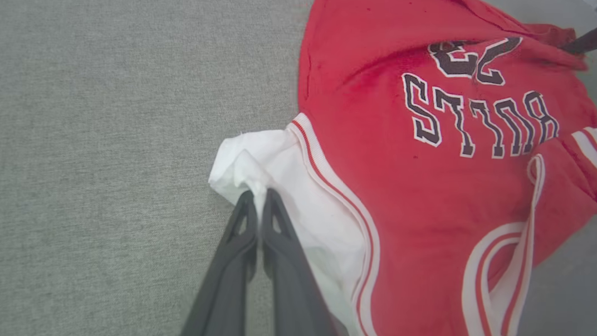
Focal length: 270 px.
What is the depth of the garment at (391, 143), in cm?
20.4
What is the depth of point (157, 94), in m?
0.20
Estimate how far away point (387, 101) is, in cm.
22.1
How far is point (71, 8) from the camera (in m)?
0.22
